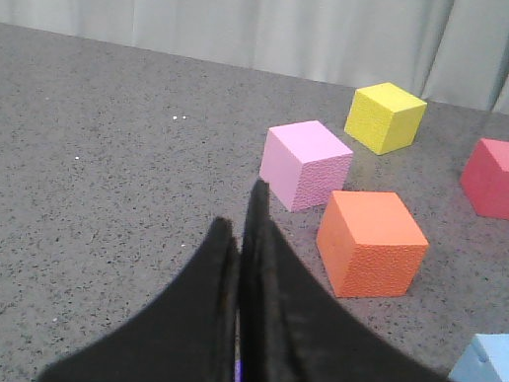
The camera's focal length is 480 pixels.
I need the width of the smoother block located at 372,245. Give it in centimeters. Approximately 9.0cm.
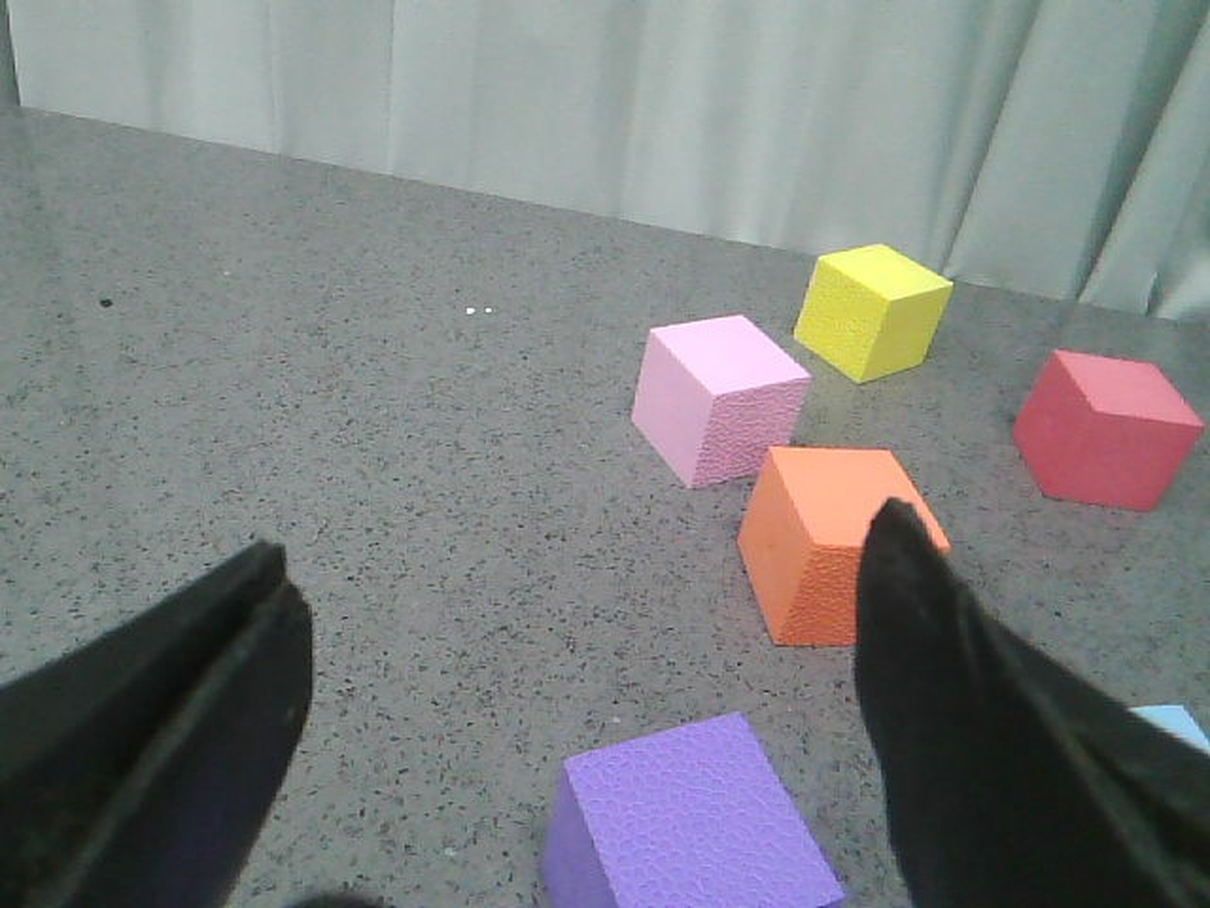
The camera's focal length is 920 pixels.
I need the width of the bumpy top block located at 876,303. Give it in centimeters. Approximately 8.4cm.
